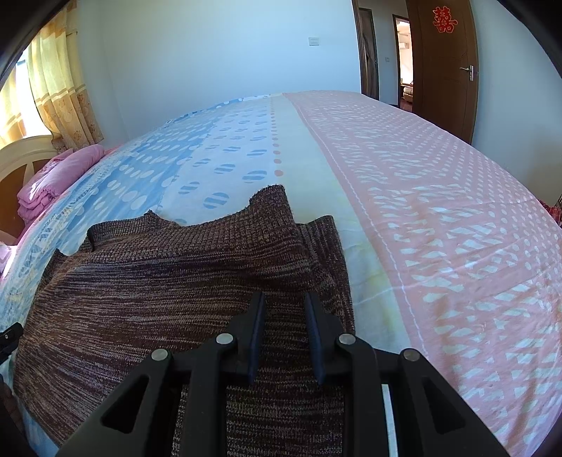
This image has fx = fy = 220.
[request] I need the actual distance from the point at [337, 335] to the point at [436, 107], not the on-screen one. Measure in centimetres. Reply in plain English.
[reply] 253.3 centimeters or so.
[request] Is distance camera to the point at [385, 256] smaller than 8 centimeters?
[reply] no
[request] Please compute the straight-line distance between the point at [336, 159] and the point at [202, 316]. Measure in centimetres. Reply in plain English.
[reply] My estimate is 24.2 centimeters.
